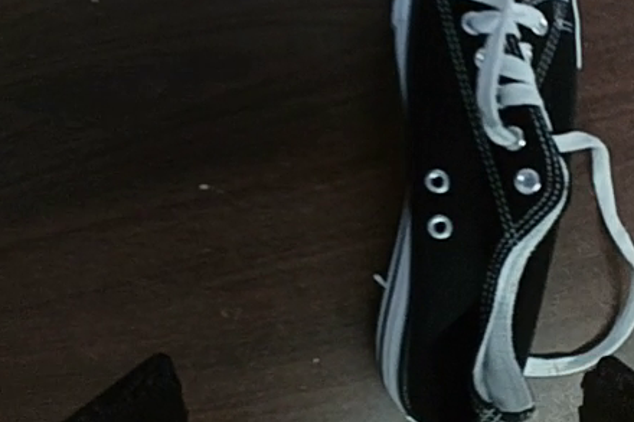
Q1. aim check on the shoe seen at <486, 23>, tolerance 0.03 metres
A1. nope

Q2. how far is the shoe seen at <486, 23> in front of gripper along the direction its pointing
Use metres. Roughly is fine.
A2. 0.13 metres

